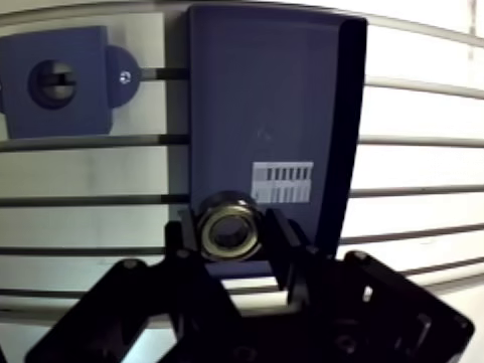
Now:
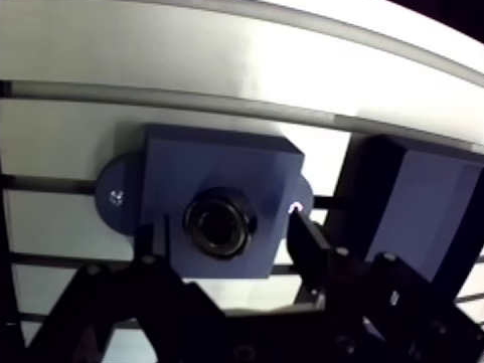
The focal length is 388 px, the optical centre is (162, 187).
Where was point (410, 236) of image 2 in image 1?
[269, 102]
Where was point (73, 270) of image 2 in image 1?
out of view
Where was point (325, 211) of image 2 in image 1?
[162, 83]
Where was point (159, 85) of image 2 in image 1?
[12, 10]
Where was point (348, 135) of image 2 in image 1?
[162, 14]
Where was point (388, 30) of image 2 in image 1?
out of view
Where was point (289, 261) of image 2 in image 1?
[145, 132]
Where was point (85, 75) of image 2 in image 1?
out of view
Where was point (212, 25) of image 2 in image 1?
out of view
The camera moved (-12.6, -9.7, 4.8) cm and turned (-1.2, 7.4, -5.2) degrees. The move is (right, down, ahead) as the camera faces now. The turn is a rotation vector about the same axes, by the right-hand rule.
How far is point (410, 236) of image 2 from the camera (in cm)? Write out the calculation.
Same point in image 1: (269, 102)
Lens distortion: too large to triangulate
Depth by eye: about 23.0 cm
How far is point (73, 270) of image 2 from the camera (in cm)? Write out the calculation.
Same point in image 1: out of view, so can't triangulate
Depth by eye: about 22.3 cm
